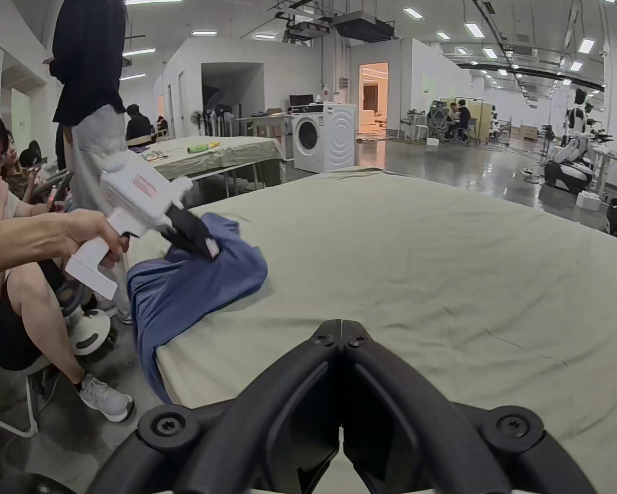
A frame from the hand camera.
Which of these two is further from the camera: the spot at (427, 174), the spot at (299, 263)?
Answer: The spot at (427, 174) is further.
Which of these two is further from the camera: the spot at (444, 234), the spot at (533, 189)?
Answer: The spot at (533, 189) is further.
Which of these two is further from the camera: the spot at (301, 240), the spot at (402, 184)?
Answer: The spot at (402, 184) is further.
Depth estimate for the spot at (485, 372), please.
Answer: The camera is 252 millimetres from the spot at (485, 372).
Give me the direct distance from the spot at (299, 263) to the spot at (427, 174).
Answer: They're about 3049 millimetres apart.
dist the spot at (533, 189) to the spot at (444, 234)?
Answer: About 3125 millimetres apart.
